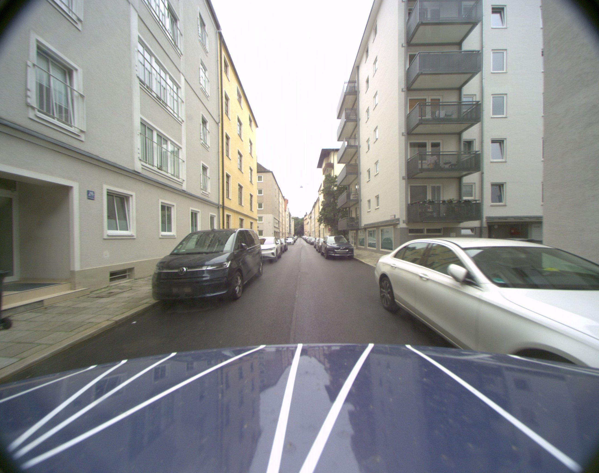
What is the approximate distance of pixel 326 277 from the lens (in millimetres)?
8472

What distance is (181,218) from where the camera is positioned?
10.2 meters

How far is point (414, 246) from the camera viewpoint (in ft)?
43.4

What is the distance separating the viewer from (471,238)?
13.2 m

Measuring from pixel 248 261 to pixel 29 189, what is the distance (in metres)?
5.34

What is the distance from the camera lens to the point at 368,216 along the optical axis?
63.4ft

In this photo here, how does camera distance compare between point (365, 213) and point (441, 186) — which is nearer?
point (441, 186)

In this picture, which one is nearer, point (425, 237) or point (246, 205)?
point (425, 237)

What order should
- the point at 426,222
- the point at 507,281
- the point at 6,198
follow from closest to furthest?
the point at 507,281
the point at 6,198
the point at 426,222

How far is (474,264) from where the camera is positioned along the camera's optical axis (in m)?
2.57

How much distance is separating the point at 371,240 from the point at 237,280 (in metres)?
15.4

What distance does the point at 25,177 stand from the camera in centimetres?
445

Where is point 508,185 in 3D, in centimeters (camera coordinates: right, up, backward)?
(1296, 333, -1314)

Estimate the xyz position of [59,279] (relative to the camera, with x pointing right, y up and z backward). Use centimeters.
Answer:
(-613, -102, -535)

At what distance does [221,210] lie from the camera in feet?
50.9

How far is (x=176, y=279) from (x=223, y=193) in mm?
12388

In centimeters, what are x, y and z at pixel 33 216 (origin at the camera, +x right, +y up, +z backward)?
(-675, 55, -532)

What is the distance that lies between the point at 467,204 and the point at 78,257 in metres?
16.5

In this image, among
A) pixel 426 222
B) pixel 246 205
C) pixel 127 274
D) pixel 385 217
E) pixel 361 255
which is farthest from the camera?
pixel 246 205

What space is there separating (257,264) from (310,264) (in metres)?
5.22

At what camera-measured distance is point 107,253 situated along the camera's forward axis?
6348 millimetres

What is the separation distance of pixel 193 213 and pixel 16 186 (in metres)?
6.77

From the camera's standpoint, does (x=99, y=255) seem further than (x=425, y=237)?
No
